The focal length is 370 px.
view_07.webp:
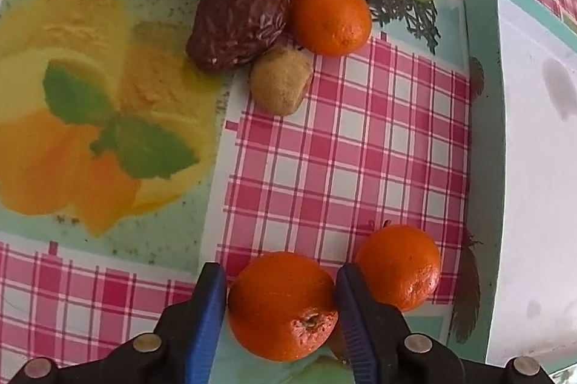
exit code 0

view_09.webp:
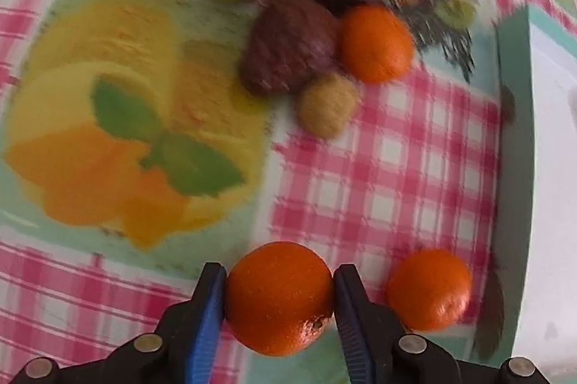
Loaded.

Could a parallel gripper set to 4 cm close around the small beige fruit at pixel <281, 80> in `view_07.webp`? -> yes
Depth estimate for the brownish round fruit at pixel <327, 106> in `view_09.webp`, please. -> approximately 13.4 cm
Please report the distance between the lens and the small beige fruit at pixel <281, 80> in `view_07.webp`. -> approximately 12.8 cm
